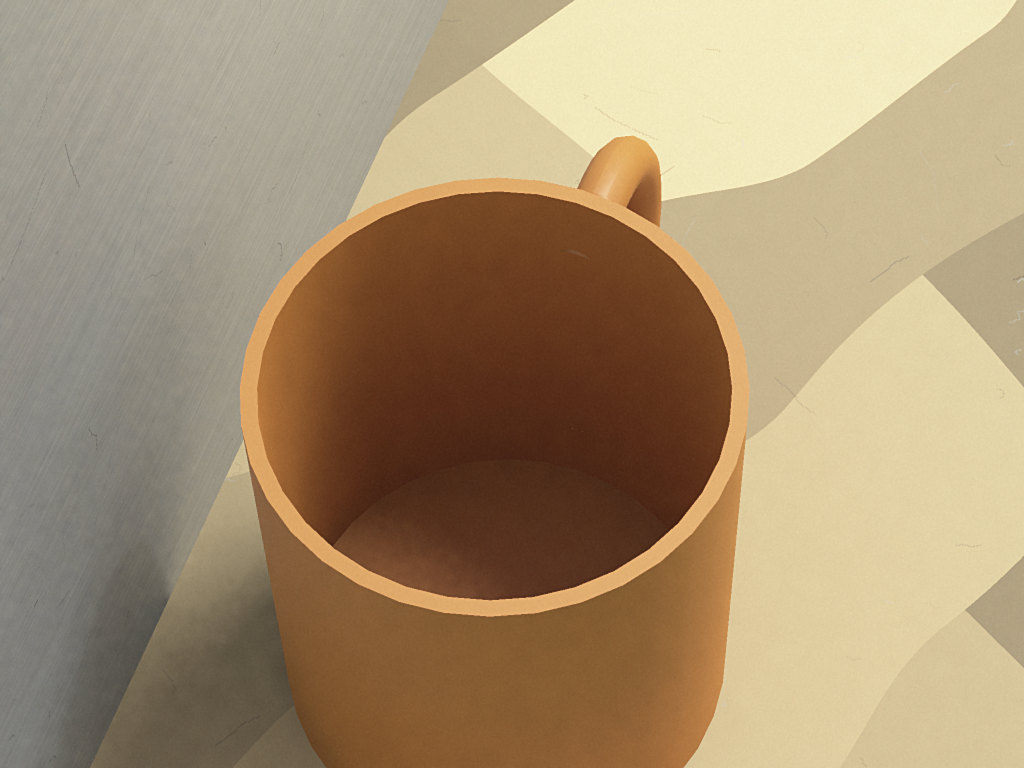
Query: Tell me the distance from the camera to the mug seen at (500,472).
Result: 0.641 meters.
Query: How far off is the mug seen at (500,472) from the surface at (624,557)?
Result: 0.032 meters.
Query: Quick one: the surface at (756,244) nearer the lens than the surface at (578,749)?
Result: No.
